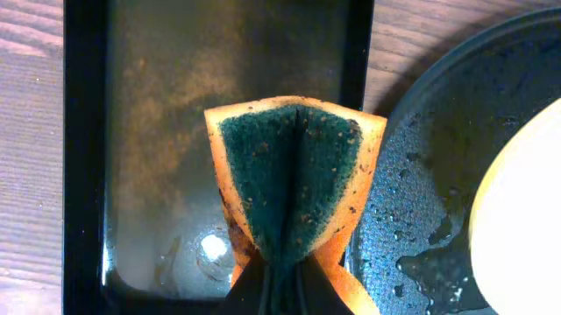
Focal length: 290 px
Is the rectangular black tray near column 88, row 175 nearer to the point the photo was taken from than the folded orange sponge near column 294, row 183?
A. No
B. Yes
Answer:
A
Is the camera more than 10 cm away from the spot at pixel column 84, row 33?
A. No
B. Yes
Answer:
B
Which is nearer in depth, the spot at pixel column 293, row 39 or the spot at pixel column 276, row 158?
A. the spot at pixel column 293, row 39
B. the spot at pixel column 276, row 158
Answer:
B
